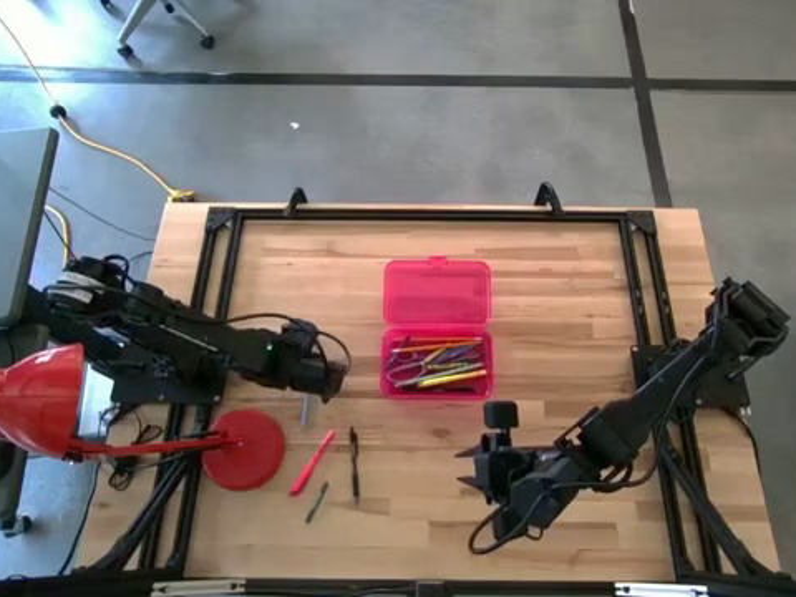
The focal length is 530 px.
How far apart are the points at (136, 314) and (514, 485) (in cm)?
53.8
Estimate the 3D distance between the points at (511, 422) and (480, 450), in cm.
6.1
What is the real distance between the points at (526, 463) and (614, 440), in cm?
12.6
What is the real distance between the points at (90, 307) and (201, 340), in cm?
14.2
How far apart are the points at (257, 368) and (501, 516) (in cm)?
40.8
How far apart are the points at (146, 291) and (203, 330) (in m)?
0.092
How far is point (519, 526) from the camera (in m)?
0.723
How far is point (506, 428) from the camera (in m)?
0.757
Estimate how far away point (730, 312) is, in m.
0.645
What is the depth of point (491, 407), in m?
0.748
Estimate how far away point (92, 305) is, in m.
0.687
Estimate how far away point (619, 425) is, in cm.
63.4
